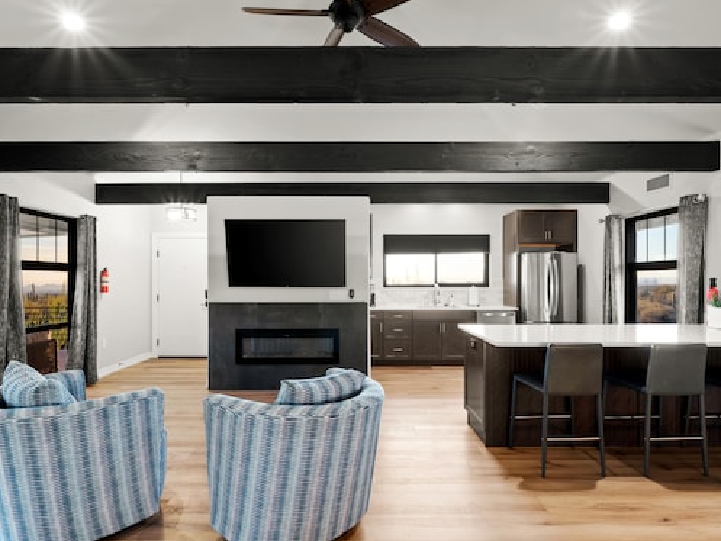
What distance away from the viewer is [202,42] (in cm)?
311

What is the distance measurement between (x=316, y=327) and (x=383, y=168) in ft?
7.47

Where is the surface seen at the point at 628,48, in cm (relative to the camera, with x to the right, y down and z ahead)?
(151, -125, 287)

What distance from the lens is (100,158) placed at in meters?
4.92

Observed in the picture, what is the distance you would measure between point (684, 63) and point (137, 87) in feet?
10.1

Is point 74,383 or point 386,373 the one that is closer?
point 74,383

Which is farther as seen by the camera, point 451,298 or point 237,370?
point 451,298

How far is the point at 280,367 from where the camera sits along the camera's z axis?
6219 millimetres

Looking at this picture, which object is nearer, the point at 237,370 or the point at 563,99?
the point at 563,99

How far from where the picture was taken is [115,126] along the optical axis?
181 inches

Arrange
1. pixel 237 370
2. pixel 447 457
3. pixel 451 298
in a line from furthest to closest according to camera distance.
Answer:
pixel 451 298, pixel 237 370, pixel 447 457

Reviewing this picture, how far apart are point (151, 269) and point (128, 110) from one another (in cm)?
455

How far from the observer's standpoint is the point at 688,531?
269cm

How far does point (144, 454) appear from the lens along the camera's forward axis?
107 inches

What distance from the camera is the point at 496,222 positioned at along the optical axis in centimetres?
826

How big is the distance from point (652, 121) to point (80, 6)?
4.30 meters

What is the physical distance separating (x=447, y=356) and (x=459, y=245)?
1.81 m

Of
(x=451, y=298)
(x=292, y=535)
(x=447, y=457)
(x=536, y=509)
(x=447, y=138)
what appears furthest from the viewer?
(x=451, y=298)

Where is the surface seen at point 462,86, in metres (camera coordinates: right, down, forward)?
(0.58, -1.04, 2.91)

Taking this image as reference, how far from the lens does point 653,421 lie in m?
4.02

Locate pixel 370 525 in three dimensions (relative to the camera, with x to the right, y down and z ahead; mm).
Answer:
(56, 1383, 2792)

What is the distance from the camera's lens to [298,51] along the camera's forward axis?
2.90 metres

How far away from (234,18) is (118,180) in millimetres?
4560
